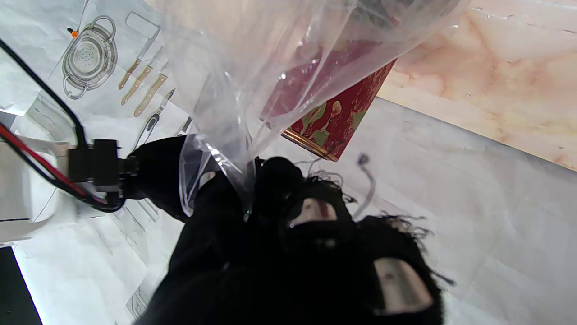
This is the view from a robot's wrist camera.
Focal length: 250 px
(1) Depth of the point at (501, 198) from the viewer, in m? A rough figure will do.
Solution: Around 0.39m.
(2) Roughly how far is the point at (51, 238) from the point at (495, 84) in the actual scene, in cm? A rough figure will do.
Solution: Just about 104cm.
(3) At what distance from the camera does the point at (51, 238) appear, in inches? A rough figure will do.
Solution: Close to 27in.
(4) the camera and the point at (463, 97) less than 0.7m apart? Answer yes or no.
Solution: Yes
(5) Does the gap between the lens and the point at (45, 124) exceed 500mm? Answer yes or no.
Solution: Yes
